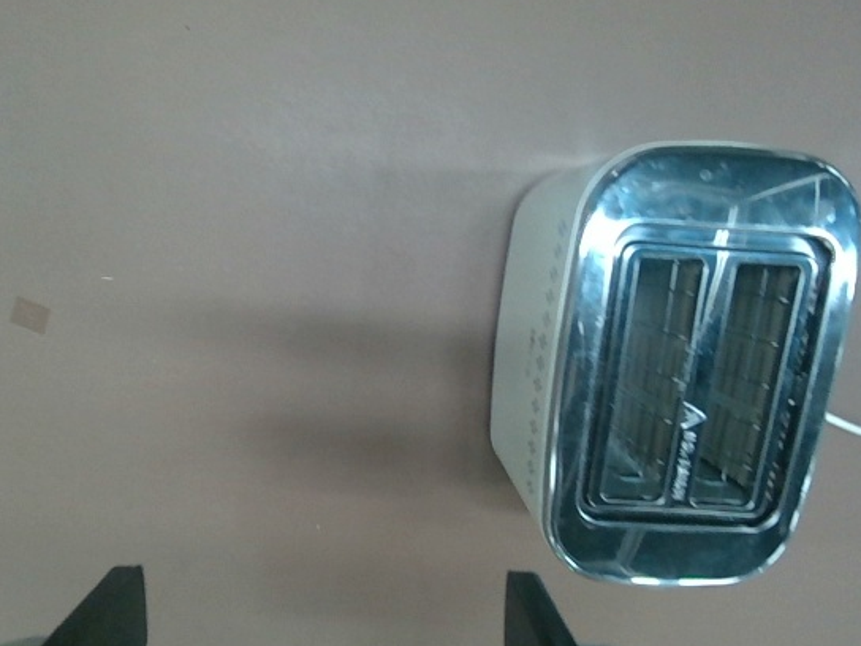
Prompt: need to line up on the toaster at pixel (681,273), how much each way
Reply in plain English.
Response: The move is 18.5 centimeters to the right and 8.8 centimeters up.

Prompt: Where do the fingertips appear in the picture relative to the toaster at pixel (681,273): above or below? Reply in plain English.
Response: In the picture, the fingertips are below the toaster at pixel (681,273).

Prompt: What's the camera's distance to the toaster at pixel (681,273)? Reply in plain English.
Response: 33.9 centimeters, roughly.

